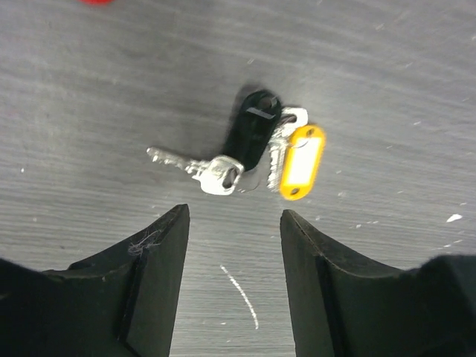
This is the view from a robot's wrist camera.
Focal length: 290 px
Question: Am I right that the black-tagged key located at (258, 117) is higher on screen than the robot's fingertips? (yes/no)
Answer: Yes.

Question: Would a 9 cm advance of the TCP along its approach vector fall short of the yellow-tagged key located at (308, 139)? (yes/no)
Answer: No.

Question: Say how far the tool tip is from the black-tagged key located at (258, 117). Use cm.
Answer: 5.1 cm.

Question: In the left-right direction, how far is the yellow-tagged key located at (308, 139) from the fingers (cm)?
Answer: Right 4.2 cm.

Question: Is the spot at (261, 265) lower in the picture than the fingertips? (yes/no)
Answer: Yes.

